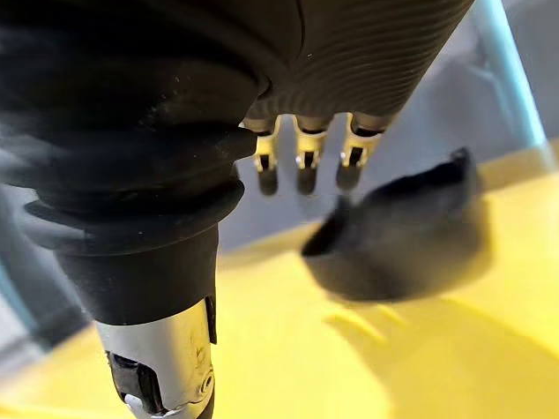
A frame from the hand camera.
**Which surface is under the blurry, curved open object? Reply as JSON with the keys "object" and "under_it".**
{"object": "curved open object", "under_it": "yellow surface"}

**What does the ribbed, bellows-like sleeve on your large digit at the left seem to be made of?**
rubber or a similar flexible material

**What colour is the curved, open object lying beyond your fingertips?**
black

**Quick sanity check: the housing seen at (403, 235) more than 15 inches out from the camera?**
No.

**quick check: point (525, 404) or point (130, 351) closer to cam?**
point (130, 351)

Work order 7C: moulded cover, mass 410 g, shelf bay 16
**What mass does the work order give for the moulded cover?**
410 g

